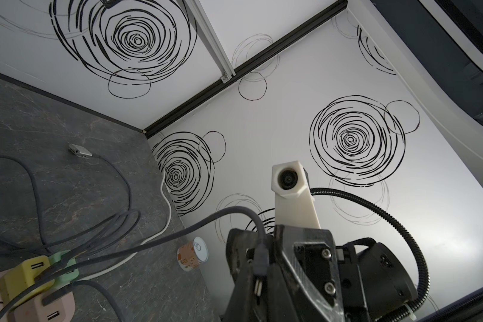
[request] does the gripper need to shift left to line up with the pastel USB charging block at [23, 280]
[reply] yep
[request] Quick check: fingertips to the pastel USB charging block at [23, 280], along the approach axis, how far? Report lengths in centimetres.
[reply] Roughly 9.1 centimetres.
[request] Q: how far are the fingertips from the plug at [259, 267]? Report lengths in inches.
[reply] That's about 0.2 inches.
